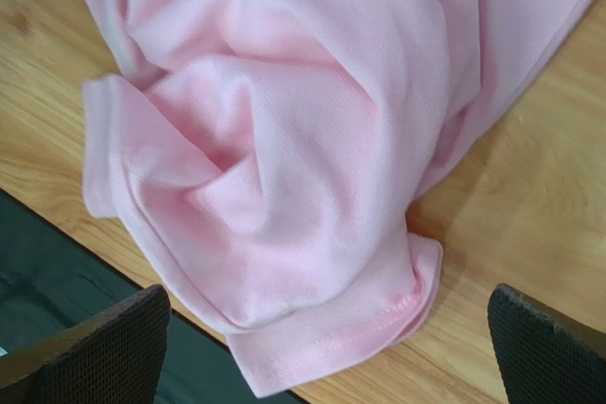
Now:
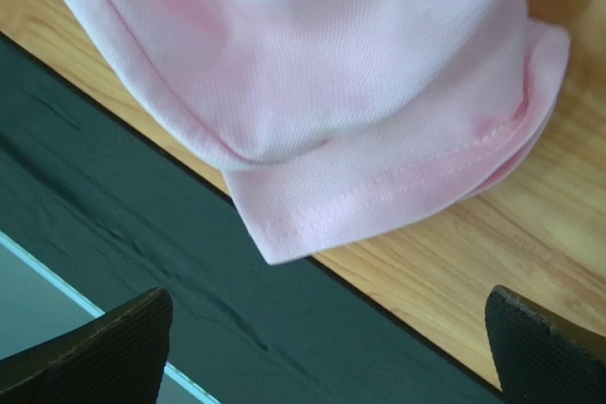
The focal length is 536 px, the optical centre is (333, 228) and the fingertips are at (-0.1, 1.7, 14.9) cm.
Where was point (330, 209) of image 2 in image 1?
[300, 356]
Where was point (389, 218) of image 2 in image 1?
[342, 360]
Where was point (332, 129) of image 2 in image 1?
[295, 308]
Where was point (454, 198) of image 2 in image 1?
[384, 344]
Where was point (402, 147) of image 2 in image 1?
[346, 312]
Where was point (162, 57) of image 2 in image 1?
[188, 266]
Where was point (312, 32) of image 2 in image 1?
[281, 250]
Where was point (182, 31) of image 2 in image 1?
[201, 252]
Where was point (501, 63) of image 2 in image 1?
[397, 262]
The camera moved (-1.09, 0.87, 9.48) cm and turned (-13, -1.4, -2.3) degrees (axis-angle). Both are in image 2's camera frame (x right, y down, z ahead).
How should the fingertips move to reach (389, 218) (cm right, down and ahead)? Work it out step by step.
In image 1: (342, 360)
Lens distortion: small
Without the rotation = (342, 360) rotated by (13, 1.4, 2.3) degrees = (352, 236)
Disparity in x = 352 - 389 = -37 px
Pixels from centre = 352 - 333 = 19 px
Depth = (focal length · move right - pixels from centre · move ahead) / disparity = (536 · (-1.09) - 19 · 9.48) / (-37) = (-584.24 - 180.12) / (-37) = -764.36 / (-37) = 20.7 cm
Right of the camera = (x - centre x) · depth / focal length = (389 - 333) · 20.7 / 536 = 2.2 cm
Down from the camera = (y - centre y) · depth / focal length = (218 - 228) · 20.7 / 536 = -0.4 cm
From the fingertips = (right, down, depth) - fingertips = (2.2, -0.4, 20.7) - (-0.1, 1.7, 14.9) = (2.3, -2.1, 5.8) cm
Is that point where the fingertips would close? no
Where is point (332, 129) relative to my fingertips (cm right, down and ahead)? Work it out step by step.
In image 1: (295, 308)
Lens distortion: small
Without the rotation = (295, 308) rotated by (13, 1.4, 2.3) degrees = (308, 184)
Disparity in y = 184 - 129 = 55 px
Pixels from centre = 184 - 228 = -44 px
Depth = (focal length · move down - pixels from centre · move ahead) / disparity = (536 · 0.87 - (-44) · 9.48) / 55 = (466.32 - (-417.12)) / 55 = 883.44 / 55 = 16.1 cm
Right of the camera = (x - centre x) · depth / focal length = (332 - 333) · 16.1 / 536 = 0.0 cm
Down from the camera = (y - centre y) · depth / focal length = (129 - 228) · 16.1 / 536 = -3.0 cm
From the fingertips = (right, down, depth) - fingertips = (0.0, -3.0, 16.1) - (-0.1, 1.7, 14.9) = (0.1, -4.7, 1.2) cm
Is that point where the fingertips would close? no
